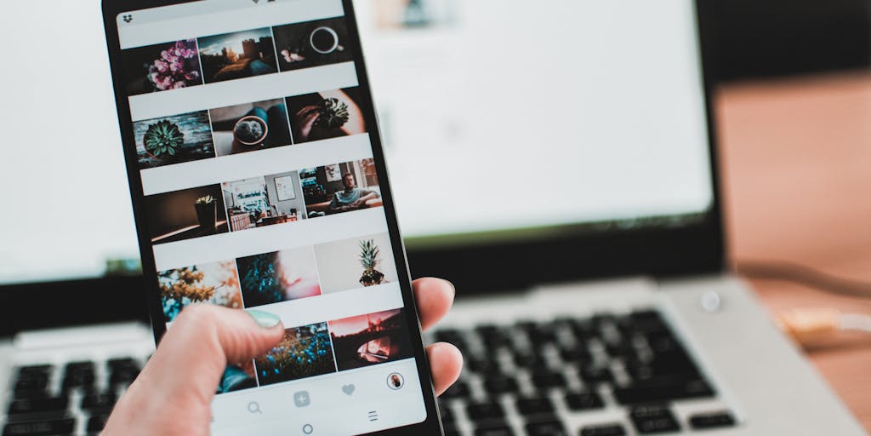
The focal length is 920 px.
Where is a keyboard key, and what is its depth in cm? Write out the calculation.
Location: (663, 391)
Edge pixels: (614, 394), (713, 389)
Apparent size = √((713 - 614)² + (394 - 389)²) = 99 px
Physical size ≈ 4.0 cm
Depth = focal length · physical size / apparent size = 920 · 4.0 / 99 = 37.2 cm
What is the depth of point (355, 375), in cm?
33.5
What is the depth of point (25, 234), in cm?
42.2
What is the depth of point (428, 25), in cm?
44.3
